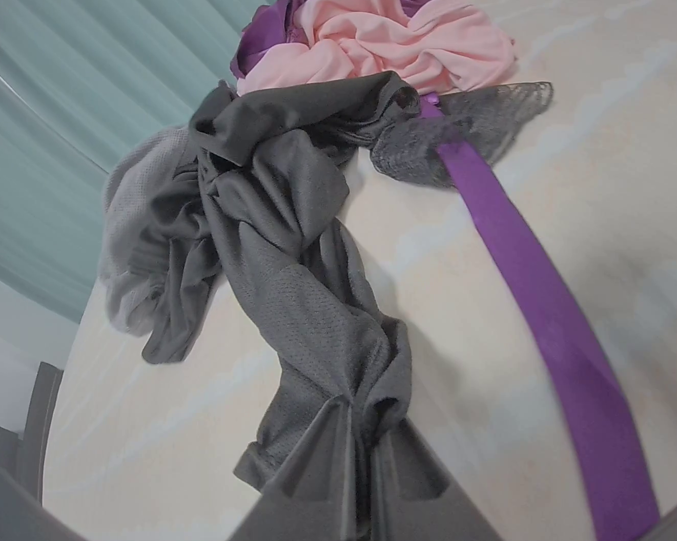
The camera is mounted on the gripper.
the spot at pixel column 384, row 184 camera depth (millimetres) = 146
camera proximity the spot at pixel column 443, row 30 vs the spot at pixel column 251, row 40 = spot at pixel column 443, row 30
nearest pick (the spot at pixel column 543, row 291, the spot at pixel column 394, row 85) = spot at pixel column 543, row 291
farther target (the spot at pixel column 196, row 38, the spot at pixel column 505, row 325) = spot at pixel column 196, row 38
